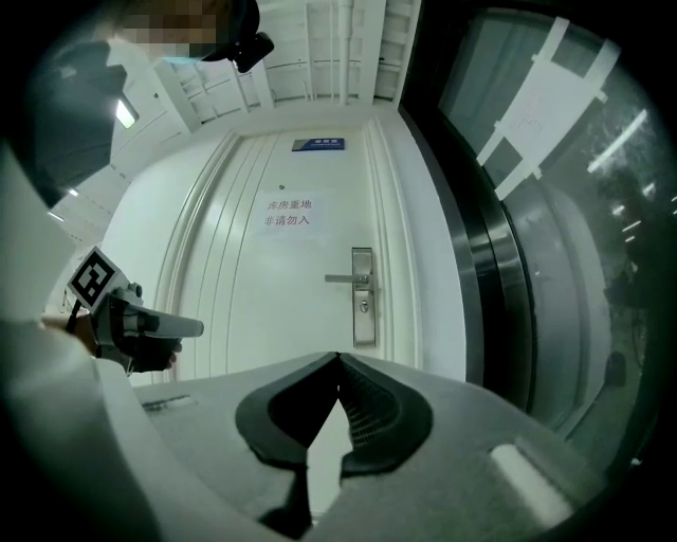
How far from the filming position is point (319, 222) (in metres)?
0.59

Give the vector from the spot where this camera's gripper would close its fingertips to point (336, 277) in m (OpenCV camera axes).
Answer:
(0.002, -0.028, 0.356)

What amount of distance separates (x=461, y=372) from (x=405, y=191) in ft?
2.33

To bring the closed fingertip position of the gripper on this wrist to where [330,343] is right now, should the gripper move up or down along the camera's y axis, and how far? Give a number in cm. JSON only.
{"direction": "down", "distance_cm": 17.8}

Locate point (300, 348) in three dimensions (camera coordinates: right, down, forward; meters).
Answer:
(-0.118, 0.250, 0.465)

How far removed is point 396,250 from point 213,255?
0.70 m

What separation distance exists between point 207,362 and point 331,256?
0.60 metres

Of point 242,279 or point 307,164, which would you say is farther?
point 307,164

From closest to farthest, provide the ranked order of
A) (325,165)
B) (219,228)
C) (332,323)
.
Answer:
(332,323), (219,228), (325,165)

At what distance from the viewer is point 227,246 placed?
56.4cm

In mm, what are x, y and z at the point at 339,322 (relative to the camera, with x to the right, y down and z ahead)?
(1, 167, 489)

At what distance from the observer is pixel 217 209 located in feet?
2.03

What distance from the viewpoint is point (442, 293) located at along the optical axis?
477 millimetres

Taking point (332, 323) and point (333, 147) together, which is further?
point (333, 147)

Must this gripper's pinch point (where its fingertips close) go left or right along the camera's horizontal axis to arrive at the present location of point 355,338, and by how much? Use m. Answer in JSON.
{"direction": "right", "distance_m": 0.061}

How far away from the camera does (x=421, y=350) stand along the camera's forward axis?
15.98 inches

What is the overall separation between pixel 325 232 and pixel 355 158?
45.1 centimetres

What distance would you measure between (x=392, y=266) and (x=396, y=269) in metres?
0.01

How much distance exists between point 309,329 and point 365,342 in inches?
7.07

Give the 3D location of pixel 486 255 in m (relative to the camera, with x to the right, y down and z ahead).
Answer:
(0.509, -0.047, 0.436)

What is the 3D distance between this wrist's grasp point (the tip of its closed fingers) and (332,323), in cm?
39.9

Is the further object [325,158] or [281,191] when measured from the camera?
[325,158]

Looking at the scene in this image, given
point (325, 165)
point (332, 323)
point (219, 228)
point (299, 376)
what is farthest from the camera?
point (325, 165)

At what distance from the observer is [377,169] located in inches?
24.65

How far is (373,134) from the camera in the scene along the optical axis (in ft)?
2.32

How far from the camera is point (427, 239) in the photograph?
53.3 centimetres

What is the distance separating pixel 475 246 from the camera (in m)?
0.45
